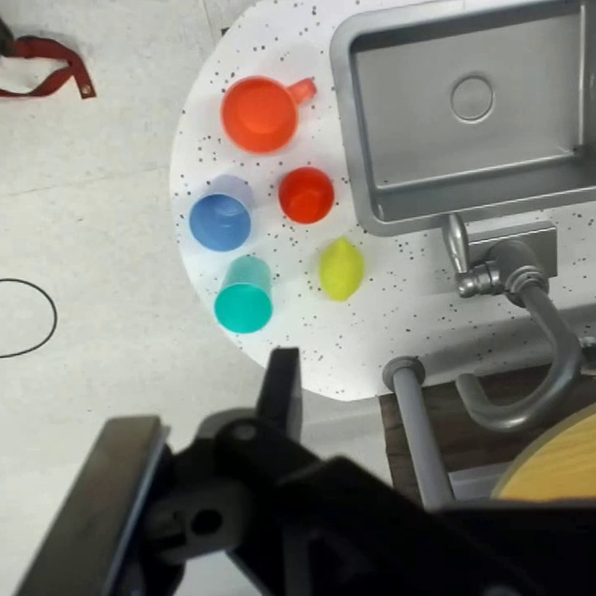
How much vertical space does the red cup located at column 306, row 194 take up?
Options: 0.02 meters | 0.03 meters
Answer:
0.03 meters
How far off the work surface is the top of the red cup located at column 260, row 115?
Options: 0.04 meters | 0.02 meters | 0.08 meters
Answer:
0.04 meters
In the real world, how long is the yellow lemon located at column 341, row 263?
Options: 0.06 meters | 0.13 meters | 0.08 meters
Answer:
0.06 meters
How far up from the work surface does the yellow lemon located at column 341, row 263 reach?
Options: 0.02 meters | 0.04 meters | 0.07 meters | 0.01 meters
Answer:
0.04 meters
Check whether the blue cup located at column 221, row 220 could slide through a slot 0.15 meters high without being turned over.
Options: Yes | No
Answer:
Yes
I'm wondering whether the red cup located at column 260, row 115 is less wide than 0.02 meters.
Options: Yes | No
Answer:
No
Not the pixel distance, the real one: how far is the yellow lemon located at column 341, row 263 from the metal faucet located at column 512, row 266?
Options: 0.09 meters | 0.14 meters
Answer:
0.14 meters
